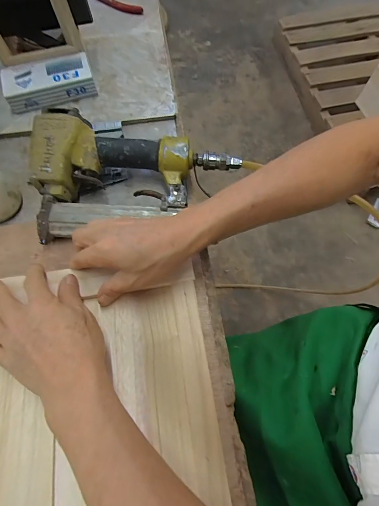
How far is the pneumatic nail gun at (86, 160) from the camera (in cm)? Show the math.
Endpoints: (36, 216), (242, 166)
True span: about 26.5 cm
Apparent span = sqrt((242 - 36)^2 + (216 - 166)^2) = 212 px
Focal length: about 290 px
Depth = focal length * true span / apparent span = 290 * 26.5 / 212 = 36.2 cm
